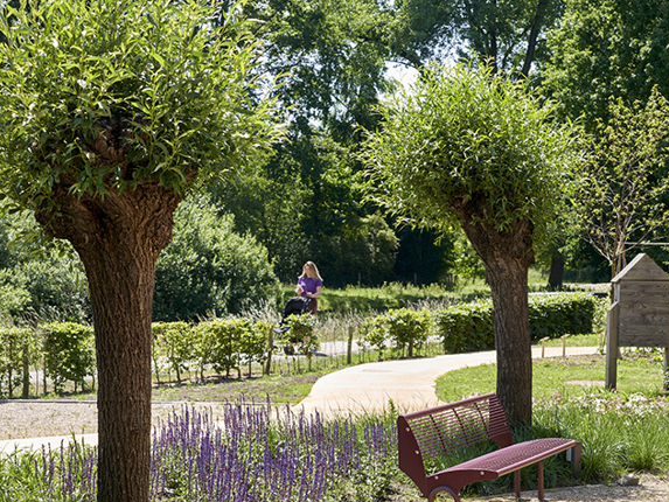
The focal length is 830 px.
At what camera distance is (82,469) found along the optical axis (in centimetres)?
541

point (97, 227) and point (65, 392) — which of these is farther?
point (65, 392)

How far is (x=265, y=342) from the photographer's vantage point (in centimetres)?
1279

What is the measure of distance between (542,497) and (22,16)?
4546 mm

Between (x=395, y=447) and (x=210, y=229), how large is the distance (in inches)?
569

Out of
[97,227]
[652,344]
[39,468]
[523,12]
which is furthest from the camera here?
[523,12]

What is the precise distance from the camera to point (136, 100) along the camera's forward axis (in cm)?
388

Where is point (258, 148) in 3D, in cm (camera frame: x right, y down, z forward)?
(-39, -53, 431)

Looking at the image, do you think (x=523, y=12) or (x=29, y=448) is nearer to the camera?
(x=29, y=448)

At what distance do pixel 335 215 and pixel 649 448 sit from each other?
2992 centimetres

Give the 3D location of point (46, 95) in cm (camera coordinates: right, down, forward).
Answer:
(-130, -70, 381)

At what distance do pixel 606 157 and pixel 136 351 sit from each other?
20.8 metres

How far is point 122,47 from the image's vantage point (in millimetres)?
3824

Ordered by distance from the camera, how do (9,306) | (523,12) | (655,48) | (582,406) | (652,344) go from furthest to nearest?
(523,12)
(655,48)
(9,306)
(652,344)
(582,406)

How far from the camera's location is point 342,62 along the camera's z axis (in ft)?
104

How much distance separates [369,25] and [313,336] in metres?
22.0

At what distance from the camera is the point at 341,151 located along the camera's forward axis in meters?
33.4

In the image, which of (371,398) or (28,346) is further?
(28,346)

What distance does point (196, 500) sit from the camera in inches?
204

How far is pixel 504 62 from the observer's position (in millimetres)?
37230

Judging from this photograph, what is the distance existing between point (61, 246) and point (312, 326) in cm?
957

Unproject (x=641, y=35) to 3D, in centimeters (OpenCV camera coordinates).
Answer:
(1087, -762, 2926)

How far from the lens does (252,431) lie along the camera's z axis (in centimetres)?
642
